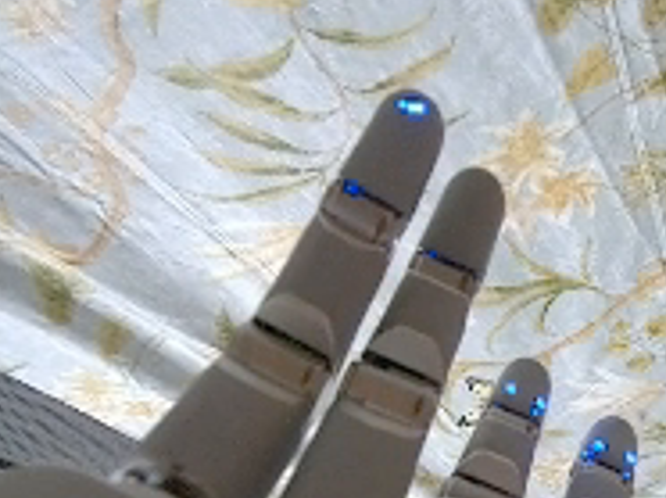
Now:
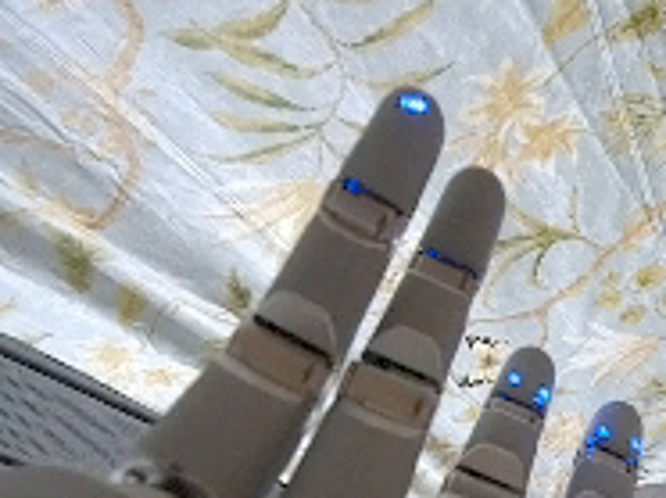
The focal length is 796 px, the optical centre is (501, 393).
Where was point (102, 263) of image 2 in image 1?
[83, 295]
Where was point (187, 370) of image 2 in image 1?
[172, 398]
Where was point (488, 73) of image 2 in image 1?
[505, 124]
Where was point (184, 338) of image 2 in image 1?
[169, 372]
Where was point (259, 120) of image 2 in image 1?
[257, 161]
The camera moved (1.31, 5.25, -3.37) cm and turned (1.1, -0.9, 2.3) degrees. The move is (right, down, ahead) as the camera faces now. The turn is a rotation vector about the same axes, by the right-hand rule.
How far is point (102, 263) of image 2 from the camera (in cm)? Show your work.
In image 1: (83, 295)
Lens distortion: small, but non-square pixels can throw off triangulation
Depth by eye ≈ 62.4 cm
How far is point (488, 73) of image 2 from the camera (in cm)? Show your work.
In image 1: (505, 124)
Lens distortion: small, but non-square pixels can throw off triangulation
Depth by eye ≈ 54.4 cm
